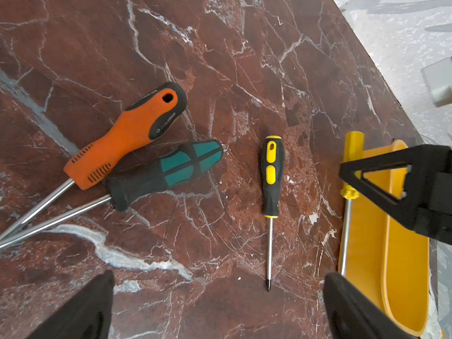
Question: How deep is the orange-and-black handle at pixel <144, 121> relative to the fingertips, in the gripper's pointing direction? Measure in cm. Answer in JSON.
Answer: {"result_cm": 9.7}

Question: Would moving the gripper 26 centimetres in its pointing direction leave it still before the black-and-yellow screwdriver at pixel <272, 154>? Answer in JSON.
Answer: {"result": false}

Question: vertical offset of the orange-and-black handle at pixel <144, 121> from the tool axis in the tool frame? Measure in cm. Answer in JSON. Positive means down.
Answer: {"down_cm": -3.1}

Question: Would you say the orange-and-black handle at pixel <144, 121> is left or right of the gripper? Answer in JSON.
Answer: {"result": "left"}

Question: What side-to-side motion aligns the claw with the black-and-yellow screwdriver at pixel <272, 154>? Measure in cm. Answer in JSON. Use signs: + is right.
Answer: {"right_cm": 6.1}

